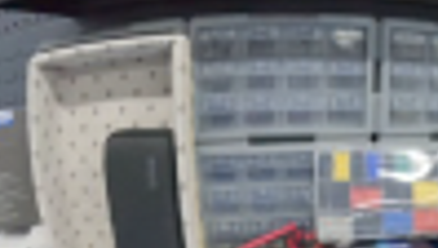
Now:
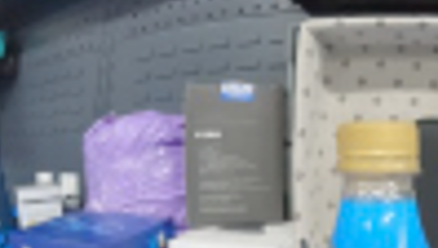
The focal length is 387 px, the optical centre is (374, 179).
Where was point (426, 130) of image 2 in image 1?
[113, 144]
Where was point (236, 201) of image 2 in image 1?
[12, 210]
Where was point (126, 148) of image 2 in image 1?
out of view
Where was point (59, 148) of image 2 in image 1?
out of view
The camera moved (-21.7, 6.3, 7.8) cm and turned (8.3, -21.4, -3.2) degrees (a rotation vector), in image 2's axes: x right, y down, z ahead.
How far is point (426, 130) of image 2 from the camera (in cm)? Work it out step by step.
Same point in image 1: (113, 144)
Lens distortion: too large to triangulate
Depth ≈ 42.8 cm
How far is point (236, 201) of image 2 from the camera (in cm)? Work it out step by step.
Same point in image 1: (12, 210)
Lens distortion: too large to triangulate
Depth ≈ 50.2 cm
